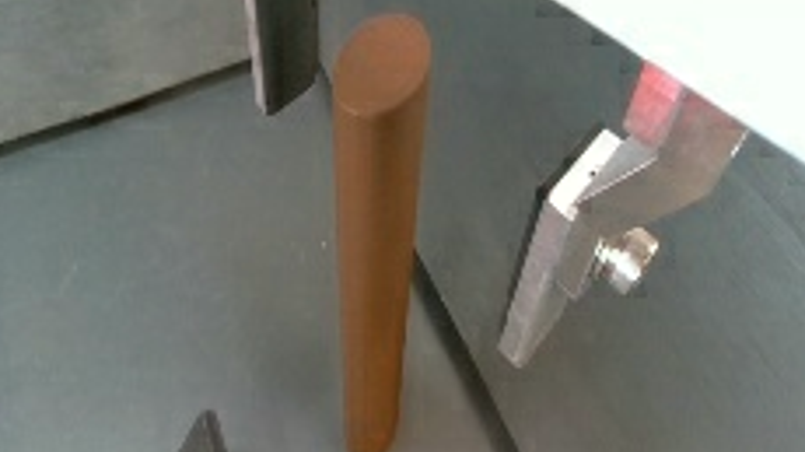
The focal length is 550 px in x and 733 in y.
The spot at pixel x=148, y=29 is 2.9 centimeters above the table.
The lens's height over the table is 23.5 centimeters.
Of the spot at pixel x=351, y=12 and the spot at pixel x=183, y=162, the spot at pixel x=351, y=12 is higher.
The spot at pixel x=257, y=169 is 0.0 centimeters above the table.
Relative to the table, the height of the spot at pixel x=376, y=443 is 1.5 centimeters.
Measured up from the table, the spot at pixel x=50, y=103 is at 1.5 centimeters.
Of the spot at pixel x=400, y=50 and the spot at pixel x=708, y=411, the spot at pixel x=708, y=411 is lower.
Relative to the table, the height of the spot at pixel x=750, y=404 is 6.5 centimeters.
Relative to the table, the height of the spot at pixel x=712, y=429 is 5.6 centimeters.
